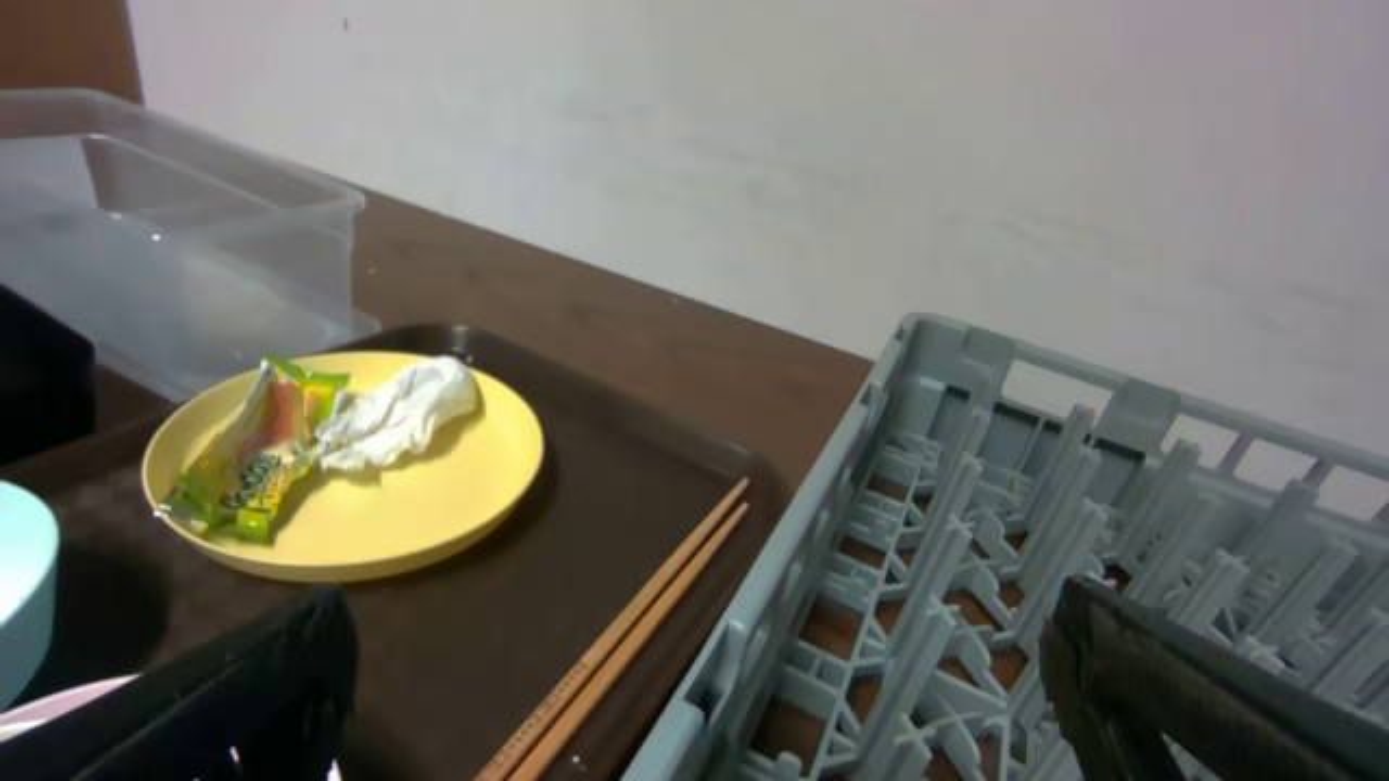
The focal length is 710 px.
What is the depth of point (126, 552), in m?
0.30
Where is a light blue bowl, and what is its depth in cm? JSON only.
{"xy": [35, 565], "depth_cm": 23.4}
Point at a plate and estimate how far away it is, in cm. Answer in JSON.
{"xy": [374, 521], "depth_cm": 33.4}
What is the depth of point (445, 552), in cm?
31.9
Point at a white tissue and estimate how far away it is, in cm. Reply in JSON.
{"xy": [387, 421], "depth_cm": 37.8}
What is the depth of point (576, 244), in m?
0.69
